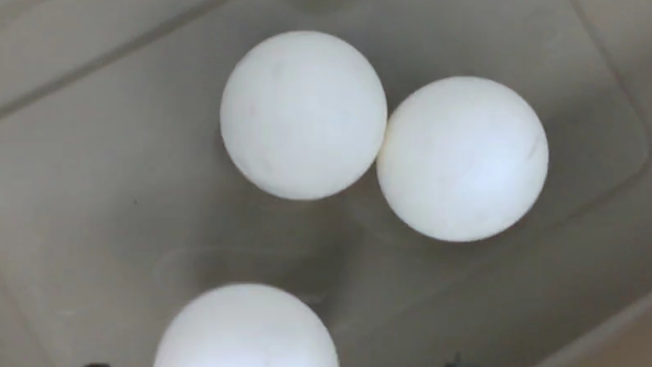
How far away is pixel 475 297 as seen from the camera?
0.691 feet

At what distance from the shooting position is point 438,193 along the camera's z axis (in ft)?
0.582

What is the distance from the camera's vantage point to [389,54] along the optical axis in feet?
0.706

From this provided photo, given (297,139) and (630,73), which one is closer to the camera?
(297,139)

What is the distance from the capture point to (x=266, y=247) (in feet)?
0.661

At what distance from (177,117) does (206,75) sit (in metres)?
0.014

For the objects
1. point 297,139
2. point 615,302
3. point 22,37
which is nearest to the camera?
point 297,139

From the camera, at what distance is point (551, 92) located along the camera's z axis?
0.222 metres

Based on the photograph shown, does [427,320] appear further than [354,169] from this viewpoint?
Yes

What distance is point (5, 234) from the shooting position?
190 millimetres

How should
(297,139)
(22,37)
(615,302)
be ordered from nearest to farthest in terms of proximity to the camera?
1. (297,139)
2. (22,37)
3. (615,302)

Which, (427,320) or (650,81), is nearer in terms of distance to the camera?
(427,320)

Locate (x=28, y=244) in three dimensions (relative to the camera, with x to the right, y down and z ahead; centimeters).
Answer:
(-7.8, 1.6, 19.1)

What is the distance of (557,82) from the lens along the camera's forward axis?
22.3cm

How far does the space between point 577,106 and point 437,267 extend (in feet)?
0.204

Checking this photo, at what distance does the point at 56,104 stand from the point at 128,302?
0.184 ft

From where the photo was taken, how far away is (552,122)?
221 millimetres

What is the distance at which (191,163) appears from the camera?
201mm

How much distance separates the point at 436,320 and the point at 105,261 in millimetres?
91

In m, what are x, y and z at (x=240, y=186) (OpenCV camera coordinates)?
(-0.023, 0.001, 0.203)

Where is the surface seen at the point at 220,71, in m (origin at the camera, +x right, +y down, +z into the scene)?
(-0.029, -0.031, 0.206)

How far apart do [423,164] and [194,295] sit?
7.0 cm

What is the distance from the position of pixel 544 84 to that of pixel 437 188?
65mm
